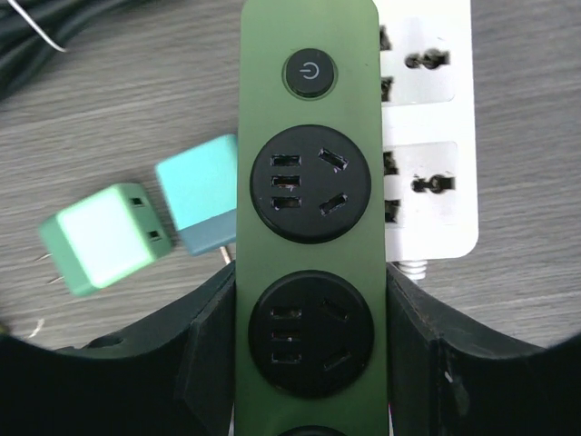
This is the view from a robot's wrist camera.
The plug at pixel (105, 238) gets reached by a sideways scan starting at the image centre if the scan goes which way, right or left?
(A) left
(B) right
A
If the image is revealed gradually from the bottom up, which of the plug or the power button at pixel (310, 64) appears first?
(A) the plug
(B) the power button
A
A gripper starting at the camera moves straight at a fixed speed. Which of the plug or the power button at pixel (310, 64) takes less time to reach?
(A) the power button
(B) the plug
A
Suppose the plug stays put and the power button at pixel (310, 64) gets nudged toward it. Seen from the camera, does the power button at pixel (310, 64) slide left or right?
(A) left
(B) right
A
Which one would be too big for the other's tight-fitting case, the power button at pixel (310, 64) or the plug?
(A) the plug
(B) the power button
A
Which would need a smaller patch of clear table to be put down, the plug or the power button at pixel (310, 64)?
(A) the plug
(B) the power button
B
